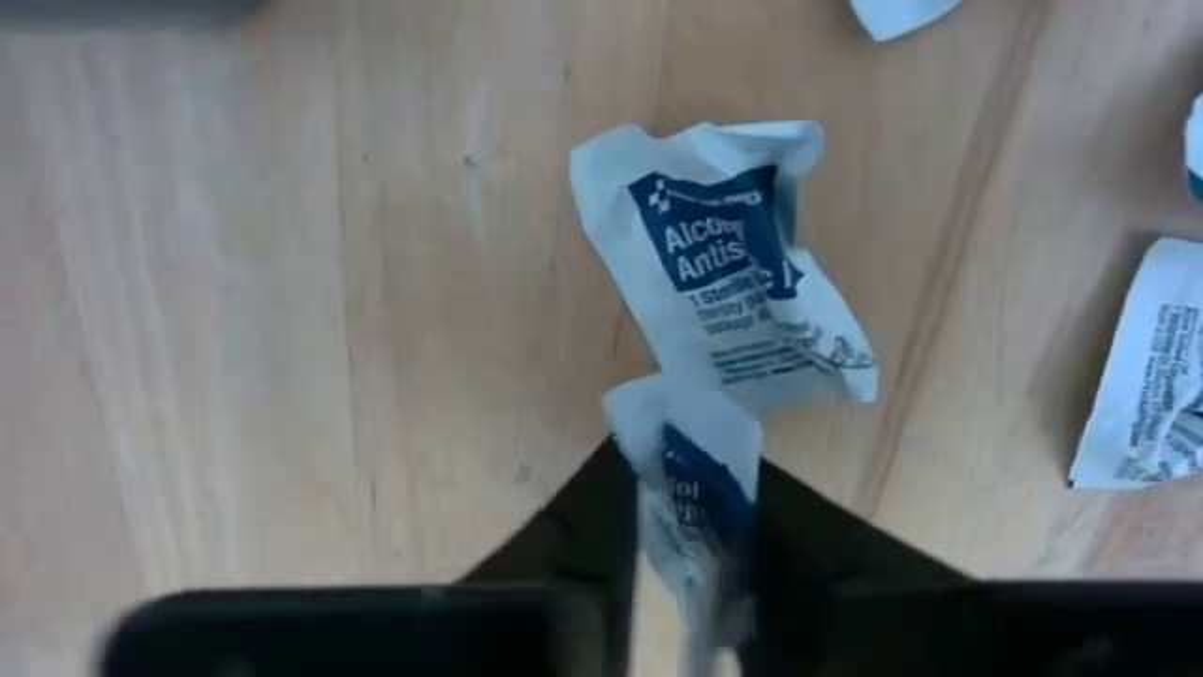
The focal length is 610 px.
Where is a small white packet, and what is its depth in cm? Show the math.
Pixel: (687, 196)
Endpoints: (690, 129), (755, 411)
Size in the image = √((755 − 690)² + (411 − 129)²) = 289 px
True size ≈ 4.1 cm
Depth = focal length × true size / size in the image = 610 × 4.1 / 289 = 8.7 cm
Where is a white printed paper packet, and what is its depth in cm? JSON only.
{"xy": [1141, 439], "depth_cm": 9.7}
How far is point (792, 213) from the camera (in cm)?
8.1
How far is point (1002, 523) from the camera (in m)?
0.108
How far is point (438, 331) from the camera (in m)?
0.095
